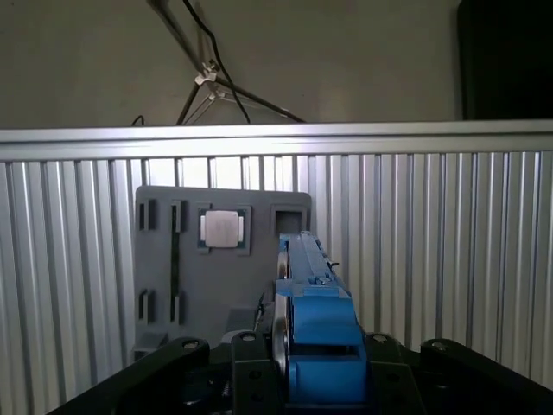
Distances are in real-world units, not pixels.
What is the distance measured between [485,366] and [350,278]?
0.324m

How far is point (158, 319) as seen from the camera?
0.406m

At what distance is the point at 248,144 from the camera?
0.404 metres

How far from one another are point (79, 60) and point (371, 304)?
4.204ft

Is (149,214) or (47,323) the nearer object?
(149,214)

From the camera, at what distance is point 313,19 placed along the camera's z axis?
3.902 feet

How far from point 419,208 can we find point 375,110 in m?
0.882

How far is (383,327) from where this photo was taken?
0.420m

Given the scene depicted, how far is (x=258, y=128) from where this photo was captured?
1.327 feet

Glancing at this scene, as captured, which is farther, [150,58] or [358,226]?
[150,58]

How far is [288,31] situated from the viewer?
1187 millimetres

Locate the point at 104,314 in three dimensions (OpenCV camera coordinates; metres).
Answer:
(-0.207, 0.124, 0.412)

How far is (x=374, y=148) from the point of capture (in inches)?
16.15

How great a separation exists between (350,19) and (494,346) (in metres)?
1.145

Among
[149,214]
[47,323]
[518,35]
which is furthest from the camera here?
[518,35]

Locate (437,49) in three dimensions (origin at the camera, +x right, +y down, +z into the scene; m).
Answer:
(0.576, -0.580, 1.208)

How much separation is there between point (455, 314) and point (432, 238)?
0.103 meters

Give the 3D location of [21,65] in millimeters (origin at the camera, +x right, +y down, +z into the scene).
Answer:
(-892, -515, 1184)

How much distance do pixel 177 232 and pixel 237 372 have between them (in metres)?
0.309

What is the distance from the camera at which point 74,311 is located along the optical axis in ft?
1.349

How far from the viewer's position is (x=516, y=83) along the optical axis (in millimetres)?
1107

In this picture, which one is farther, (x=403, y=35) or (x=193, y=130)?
(x=403, y=35)

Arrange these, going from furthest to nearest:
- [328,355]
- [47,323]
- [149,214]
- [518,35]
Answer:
1. [518,35]
2. [47,323]
3. [149,214]
4. [328,355]
